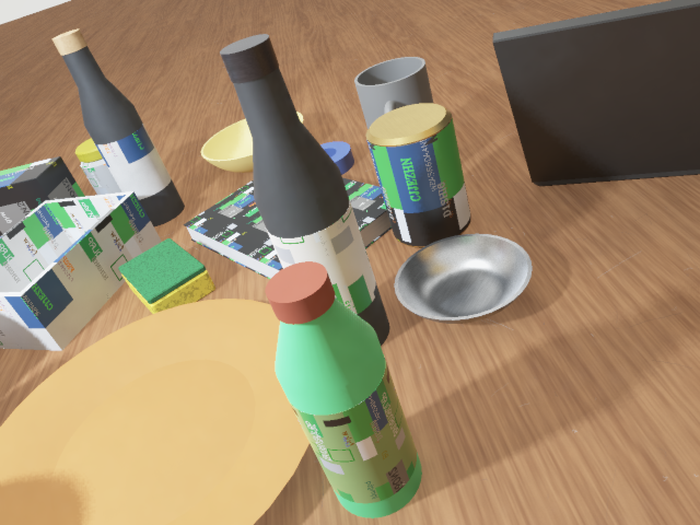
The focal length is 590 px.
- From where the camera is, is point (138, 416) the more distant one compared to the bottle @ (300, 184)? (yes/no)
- Yes.
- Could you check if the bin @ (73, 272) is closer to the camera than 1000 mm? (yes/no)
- Yes.
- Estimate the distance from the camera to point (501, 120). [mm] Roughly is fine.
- 698 mm.
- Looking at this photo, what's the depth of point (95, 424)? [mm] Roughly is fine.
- 456 mm.
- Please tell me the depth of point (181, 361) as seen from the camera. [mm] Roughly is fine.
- 490 mm.
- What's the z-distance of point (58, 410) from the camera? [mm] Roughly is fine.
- 470 mm.
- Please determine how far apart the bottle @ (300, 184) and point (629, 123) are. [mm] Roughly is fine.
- 269 mm.
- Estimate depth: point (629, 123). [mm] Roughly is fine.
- 452 mm.
